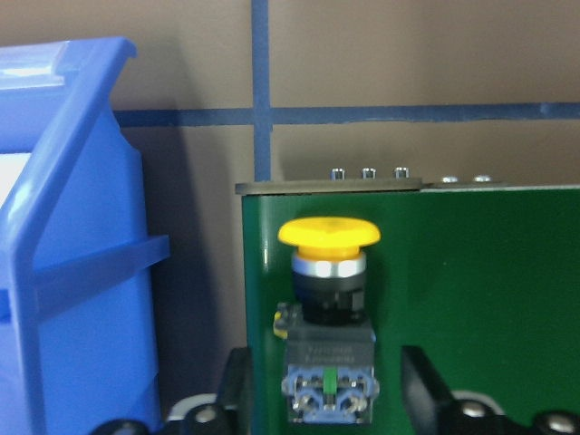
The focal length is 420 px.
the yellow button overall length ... 43 millimeters.
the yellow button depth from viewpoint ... 166 millimeters.
